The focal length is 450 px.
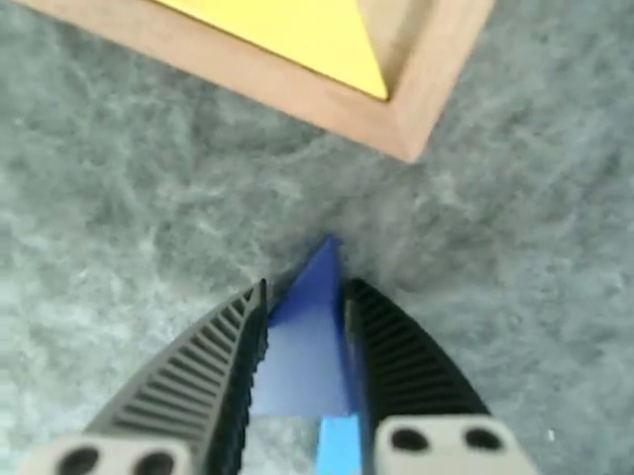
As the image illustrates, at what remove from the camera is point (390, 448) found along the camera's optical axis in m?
0.072

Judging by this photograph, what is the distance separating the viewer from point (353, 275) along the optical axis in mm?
120

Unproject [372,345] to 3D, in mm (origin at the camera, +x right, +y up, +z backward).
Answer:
(13, -24, -100)

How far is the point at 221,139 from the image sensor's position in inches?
4.25

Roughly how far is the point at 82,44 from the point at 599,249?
13.4 cm

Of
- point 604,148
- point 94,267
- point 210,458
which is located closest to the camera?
point 210,458

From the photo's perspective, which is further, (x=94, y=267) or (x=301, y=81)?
(x=94, y=267)

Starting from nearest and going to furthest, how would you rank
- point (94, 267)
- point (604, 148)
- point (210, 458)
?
1. point (210, 458)
2. point (604, 148)
3. point (94, 267)

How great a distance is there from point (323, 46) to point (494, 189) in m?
0.054

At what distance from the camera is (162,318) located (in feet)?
0.428

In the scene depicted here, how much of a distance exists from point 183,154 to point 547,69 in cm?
8.5

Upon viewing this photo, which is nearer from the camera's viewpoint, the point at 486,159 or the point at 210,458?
the point at 210,458

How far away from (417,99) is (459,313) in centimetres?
6.1

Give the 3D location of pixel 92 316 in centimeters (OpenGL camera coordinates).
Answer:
(-6.5, -2.2, -13.1)

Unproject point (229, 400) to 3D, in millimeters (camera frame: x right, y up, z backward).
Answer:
(-17, -31, -87)

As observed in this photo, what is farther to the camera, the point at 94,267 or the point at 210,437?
the point at 94,267

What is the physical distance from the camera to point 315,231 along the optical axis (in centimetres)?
11.6

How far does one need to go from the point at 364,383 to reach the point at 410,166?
2.04 inches

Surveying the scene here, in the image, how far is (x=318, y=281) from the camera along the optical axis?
4.57 inches

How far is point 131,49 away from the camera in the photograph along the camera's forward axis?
0.331ft

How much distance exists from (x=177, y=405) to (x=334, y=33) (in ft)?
0.252

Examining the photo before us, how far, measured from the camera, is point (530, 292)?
120mm

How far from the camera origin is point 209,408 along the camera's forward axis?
83 mm
